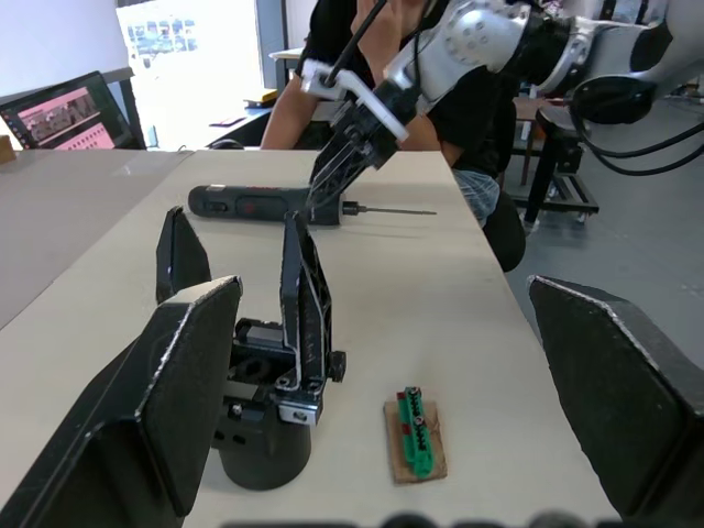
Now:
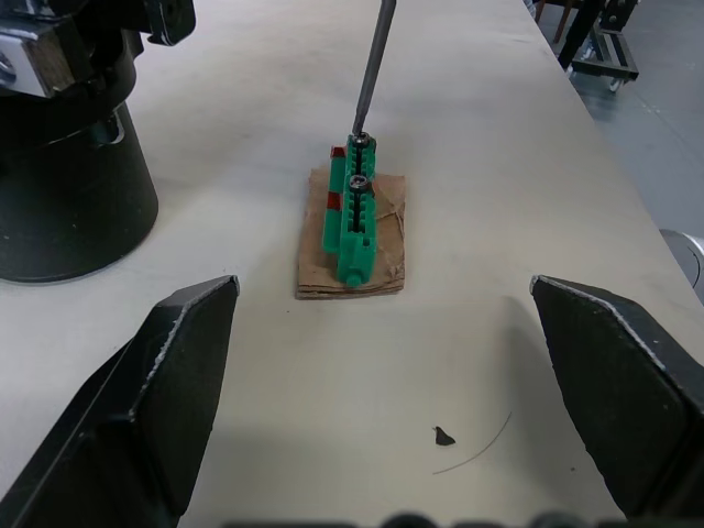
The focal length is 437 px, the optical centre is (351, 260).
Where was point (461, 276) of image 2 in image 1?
[475, 464]
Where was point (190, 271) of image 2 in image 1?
[338, 475]
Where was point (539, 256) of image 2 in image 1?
[515, 447]
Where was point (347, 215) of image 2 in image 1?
[416, 440]
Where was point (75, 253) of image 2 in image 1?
[285, 473]
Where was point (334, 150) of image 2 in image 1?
[398, 394]
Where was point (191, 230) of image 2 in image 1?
[331, 450]
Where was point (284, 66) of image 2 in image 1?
[350, 324]
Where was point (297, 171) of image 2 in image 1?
[377, 405]
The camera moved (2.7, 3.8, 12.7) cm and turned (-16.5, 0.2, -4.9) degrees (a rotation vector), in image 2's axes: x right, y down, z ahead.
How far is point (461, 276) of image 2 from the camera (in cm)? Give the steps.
Match in image 1: (475, 464)
Lens distortion: small
Without the rotation = (475, 464) rotated by (16.5, -0.2, 4.9) degrees = (451, 334)
Parallax in y = 334 - 276 = 58 px
Pixels from centre = 334 - 260 = 74 px
Depth = (focal length * move down - pixels from centre * move ahead) / parallax = (437 * 3.8 - 74 * 12.7) / 58 = (1660.6 - 939.8) / 58 = 720.8 / 58 = 12.4 cm
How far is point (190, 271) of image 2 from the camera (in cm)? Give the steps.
Match in image 1: (338, 475)
Lens distortion: small
Without the rotation = (338, 475) rotated by (16.5, -0.2, 4.9) degrees = (326, 333)
Parallax in x = 326 - 190 = 136 px
Pixels from centre = 326 - 351 = -25 px
Depth = (focal length * move right - pixels from centre * move ahead) / parallax = (437 * 2.7 - (-25) * 12.7) / 136 = (1179.9 - (-317.5)) / 136 = 1497.4 / 136 = 11.0 cm
